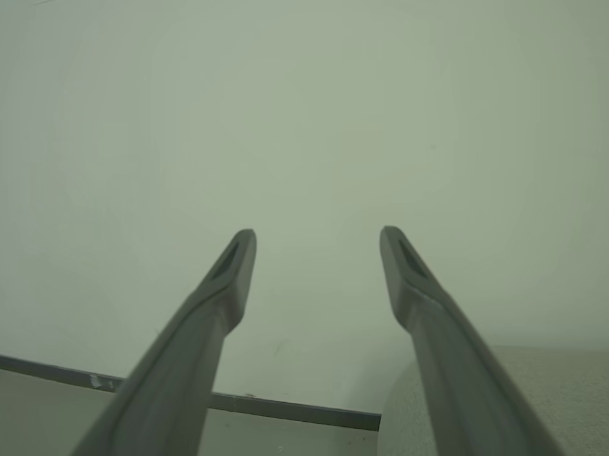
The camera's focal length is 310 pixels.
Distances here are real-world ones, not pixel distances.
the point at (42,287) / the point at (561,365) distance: 93.6 centimetres.
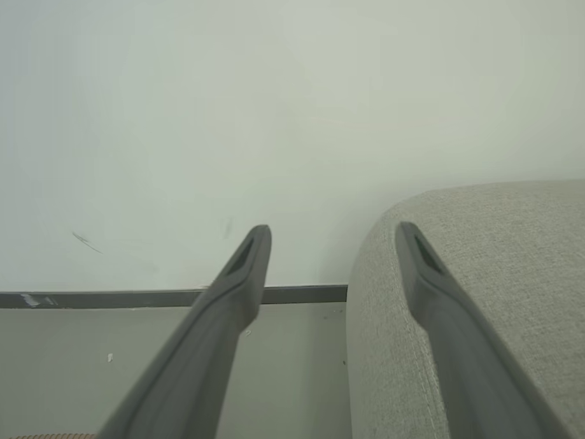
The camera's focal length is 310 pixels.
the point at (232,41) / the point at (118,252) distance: 41.4 centimetres.
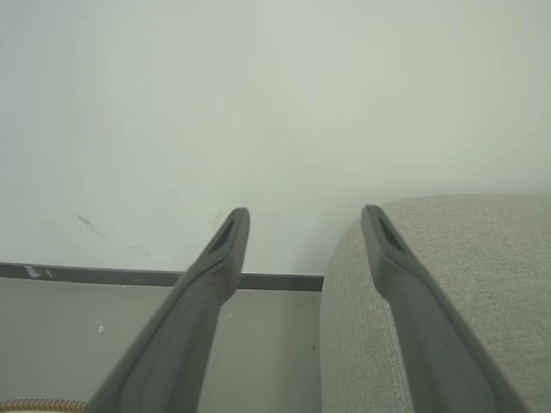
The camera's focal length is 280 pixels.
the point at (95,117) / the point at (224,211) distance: 23.7 centimetres.
